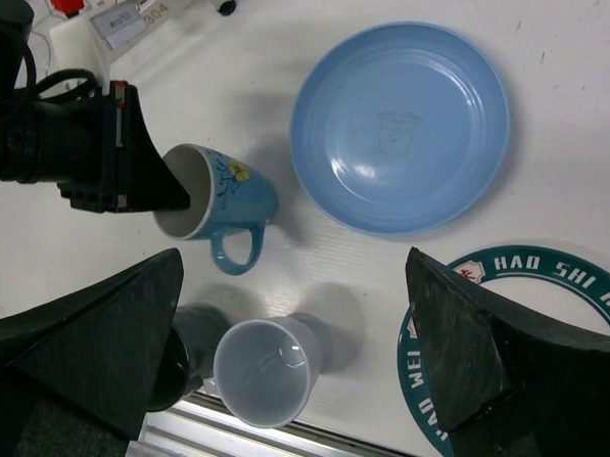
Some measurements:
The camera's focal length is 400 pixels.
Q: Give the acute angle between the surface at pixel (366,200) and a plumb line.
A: 81°
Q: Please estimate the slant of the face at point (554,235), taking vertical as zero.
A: 90°
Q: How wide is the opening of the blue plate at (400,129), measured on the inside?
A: 190 millimetres
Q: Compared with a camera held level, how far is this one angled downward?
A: 70°
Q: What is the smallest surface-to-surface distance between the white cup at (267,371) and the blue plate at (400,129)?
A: 92 millimetres
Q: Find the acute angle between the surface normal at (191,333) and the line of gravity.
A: 87°
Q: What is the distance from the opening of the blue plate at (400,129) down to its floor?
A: 19 millimetres
